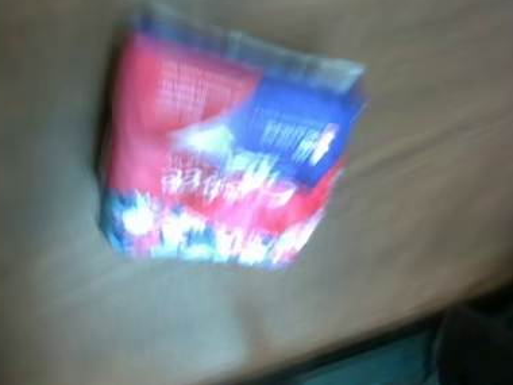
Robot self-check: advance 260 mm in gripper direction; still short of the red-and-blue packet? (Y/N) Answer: N
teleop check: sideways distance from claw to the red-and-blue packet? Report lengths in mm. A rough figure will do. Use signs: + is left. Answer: -20
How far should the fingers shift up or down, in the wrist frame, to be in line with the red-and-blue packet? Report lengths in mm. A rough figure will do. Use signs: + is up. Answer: 4
